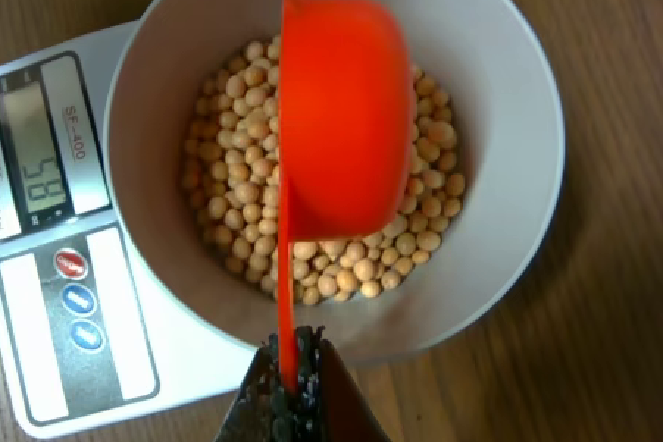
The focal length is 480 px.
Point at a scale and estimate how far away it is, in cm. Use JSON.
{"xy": [115, 356], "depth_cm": 18.1}
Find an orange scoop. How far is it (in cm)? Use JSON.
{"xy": [347, 104], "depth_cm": 10.6}
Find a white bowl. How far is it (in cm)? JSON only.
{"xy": [213, 11], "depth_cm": 14.2}
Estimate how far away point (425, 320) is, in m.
0.128
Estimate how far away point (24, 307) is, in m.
0.188
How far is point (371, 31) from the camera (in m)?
0.112
